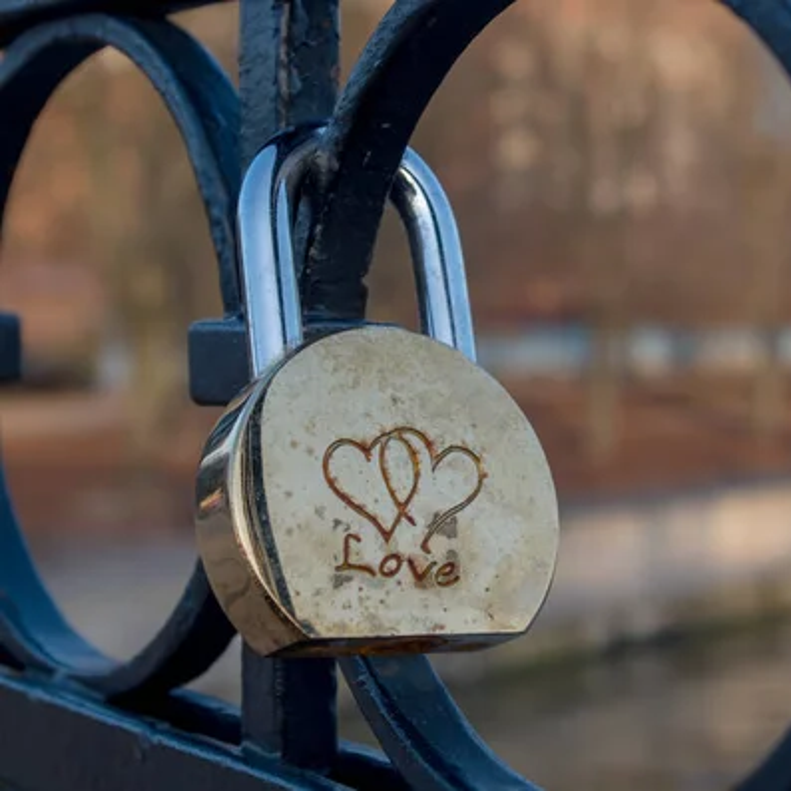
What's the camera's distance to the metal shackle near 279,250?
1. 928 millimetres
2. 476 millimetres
2

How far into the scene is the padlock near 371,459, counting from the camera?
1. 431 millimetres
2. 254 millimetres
1

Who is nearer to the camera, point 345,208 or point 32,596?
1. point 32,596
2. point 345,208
2

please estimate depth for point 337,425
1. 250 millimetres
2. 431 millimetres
2

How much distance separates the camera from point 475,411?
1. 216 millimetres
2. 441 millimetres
2

